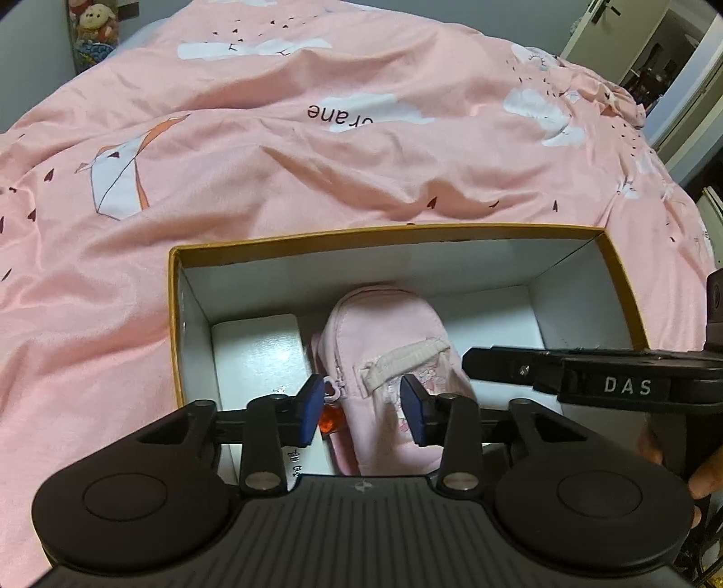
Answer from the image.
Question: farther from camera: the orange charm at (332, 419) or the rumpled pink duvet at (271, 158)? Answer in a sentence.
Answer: Of the orange charm at (332, 419) and the rumpled pink duvet at (271, 158), the one farther from the camera is the rumpled pink duvet.

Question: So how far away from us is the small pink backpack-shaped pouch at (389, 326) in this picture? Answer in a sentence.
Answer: In camera coordinates, the small pink backpack-shaped pouch at (389, 326) has a depth of 210 millimeters.

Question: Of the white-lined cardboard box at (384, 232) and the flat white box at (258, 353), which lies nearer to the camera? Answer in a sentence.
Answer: Between the white-lined cardboard box at (384, 232) and the flat white box at (258, 353), the one that comes first in depth is the white-lined cardboard box.

